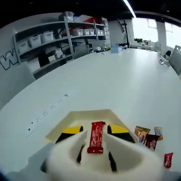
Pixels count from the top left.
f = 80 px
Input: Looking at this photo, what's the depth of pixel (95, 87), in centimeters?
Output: 36.3 centimeters.
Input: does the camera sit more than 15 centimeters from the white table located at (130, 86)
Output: Yes.
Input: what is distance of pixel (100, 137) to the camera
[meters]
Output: 0.157 meters.
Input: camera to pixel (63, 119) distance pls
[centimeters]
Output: 20.3 centimeters.
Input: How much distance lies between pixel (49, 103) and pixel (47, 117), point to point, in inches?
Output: 3.5 inches.
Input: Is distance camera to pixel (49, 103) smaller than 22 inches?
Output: Yes.
